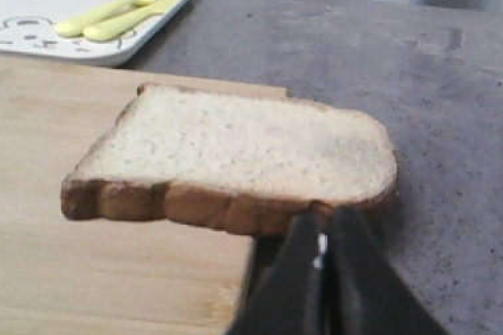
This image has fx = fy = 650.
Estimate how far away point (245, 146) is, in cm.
30.6
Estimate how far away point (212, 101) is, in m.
0.346
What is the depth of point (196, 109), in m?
0.335
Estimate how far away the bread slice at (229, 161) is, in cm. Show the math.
Real size ≈ 13.6 cm
Edges: (89, 149), (395, 177)
Apparent size = √((395 - 89)² + (177 - 149)²) = 307 px
Depth = focal length × real size / apparent size = 650 × 13.6 / 307 = 28.8 cm
